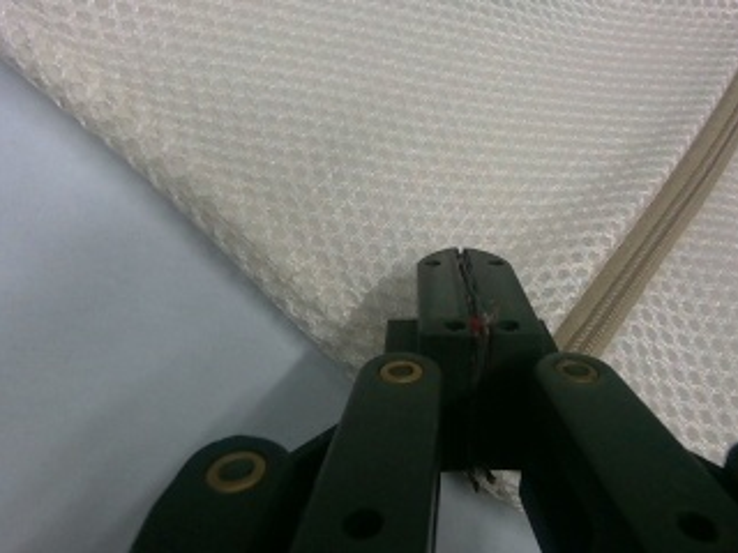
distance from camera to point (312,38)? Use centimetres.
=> 12.9 cm
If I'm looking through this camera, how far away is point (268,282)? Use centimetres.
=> 10.8 cm
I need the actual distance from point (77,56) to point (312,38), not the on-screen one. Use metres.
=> 0.053 m
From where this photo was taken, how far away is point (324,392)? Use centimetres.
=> 10.5 cm
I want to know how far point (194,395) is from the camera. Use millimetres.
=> 101 mm
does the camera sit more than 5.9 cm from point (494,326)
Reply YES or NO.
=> YES
